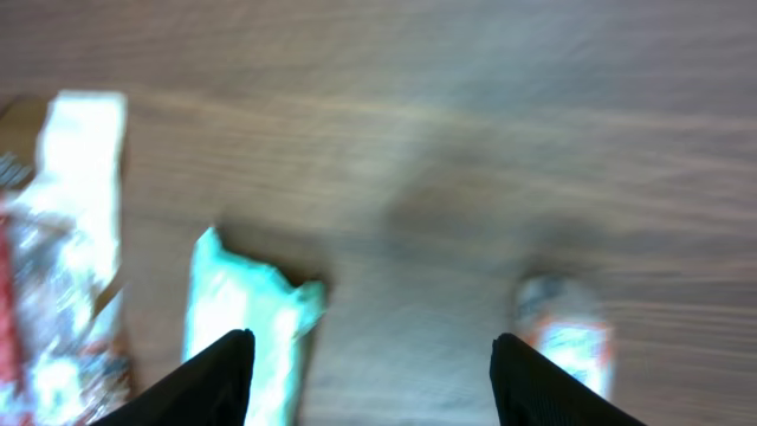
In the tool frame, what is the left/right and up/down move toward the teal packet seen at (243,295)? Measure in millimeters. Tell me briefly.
Shift 69 mm left and 51 mm down.
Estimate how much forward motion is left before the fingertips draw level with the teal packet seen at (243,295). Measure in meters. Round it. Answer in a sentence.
The teal packet seen at (243,295) lies ahead of the gripper tips, along the gripper axis, by 0.09 m.
